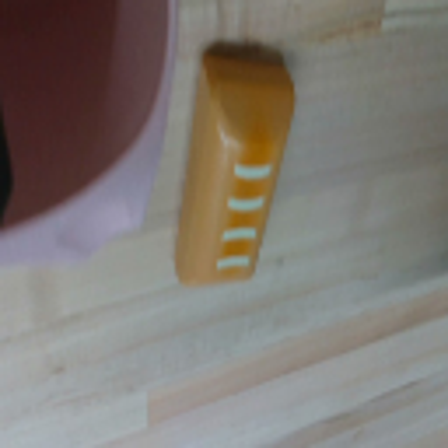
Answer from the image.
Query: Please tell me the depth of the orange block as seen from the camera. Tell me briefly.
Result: The range from the camera to the orange block is 20.6 cm.
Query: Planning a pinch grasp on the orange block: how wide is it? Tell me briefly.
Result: To grasp the orange block, the gripper must open about 4.3 cm.
